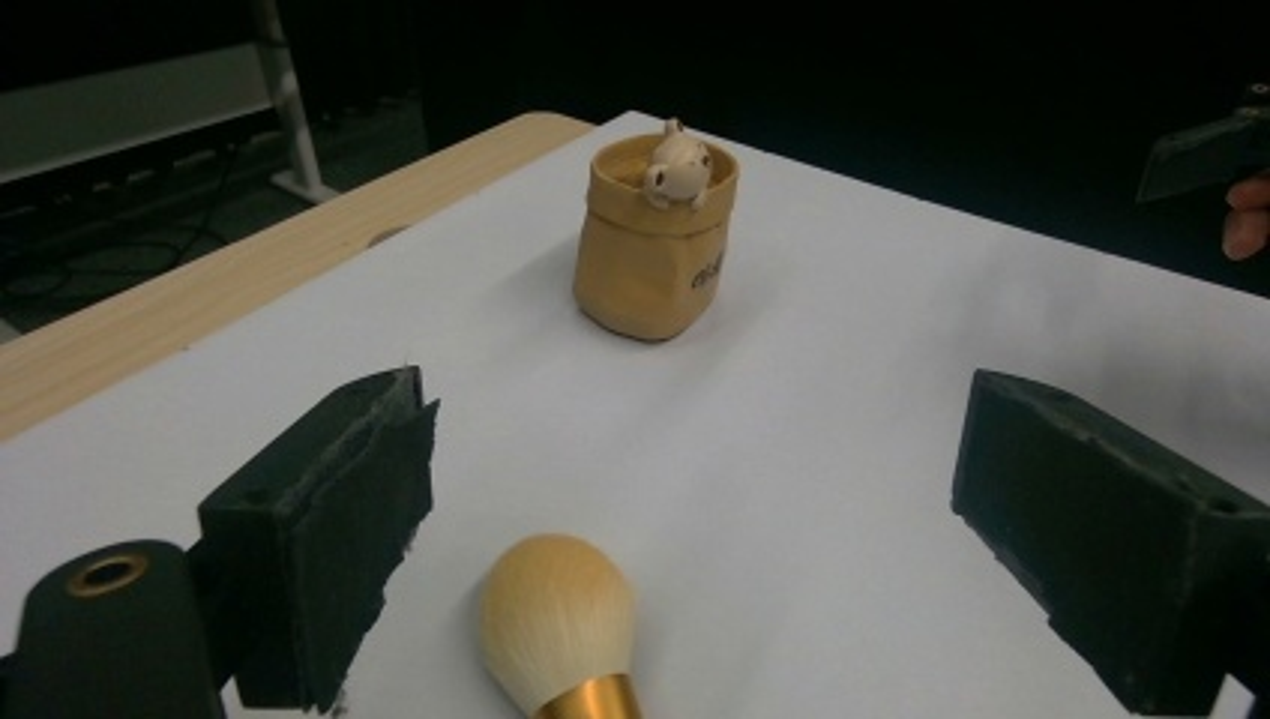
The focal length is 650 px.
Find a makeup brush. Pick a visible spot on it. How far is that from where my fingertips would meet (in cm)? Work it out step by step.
Where the fingertips would meet: at (690, 402), depth ≈ 11.4 cm
Makeup brush: at (558, 597), depth ≈ 18.9 cm
Forward = object depth - fingertip depth = 18.9 - 11.4 = 7.5 cm
Right of the fingertips ≈ -3.2 cm
Down from the fingertips ≈ 6.2 cm
Total distance = sqrt(forward^2 + right^2 + down^2) = sqrt(7.5^2 + (-3.2)^2 + 6.2^2) = 10.2 cm
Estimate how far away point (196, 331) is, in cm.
33.7
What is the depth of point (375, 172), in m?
1.92
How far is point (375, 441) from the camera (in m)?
0.07
